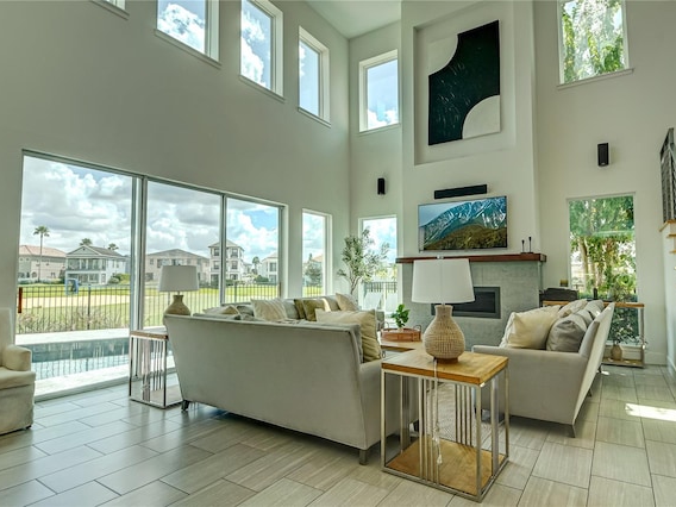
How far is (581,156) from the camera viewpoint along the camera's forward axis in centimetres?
578

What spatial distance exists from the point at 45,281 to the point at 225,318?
6.98 ft

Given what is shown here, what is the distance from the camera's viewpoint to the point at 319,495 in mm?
2119

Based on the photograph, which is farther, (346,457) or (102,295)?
(102,295)

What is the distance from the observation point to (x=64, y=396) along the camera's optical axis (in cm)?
396

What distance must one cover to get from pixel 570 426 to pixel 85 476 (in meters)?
3.15

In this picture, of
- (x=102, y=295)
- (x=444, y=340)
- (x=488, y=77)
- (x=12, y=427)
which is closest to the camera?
(x=444, y=340)

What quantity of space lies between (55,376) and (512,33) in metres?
7.35

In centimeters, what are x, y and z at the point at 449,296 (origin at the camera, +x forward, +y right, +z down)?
(235, 65, 25)

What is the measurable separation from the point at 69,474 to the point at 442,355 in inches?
89.8

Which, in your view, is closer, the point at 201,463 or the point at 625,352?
the point at 201,463

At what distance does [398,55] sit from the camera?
25.0 ft

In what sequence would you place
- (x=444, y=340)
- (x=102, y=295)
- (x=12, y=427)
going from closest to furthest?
(x=444, y=340)
(x=12, y=427)
(x=102, y=295)

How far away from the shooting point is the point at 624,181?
5.45m

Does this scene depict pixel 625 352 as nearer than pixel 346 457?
No

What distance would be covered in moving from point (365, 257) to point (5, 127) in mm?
5460

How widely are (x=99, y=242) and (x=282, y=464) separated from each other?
10.4ft

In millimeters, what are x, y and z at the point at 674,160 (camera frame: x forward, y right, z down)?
(3851, 3263, -906)

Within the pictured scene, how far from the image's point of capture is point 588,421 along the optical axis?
3.14m

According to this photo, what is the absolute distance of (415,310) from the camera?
656cm

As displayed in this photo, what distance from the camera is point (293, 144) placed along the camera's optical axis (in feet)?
22.3

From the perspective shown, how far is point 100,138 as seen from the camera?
13.9ft

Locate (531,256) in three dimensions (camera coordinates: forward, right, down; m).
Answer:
(5.59, 2.70, 0.04)
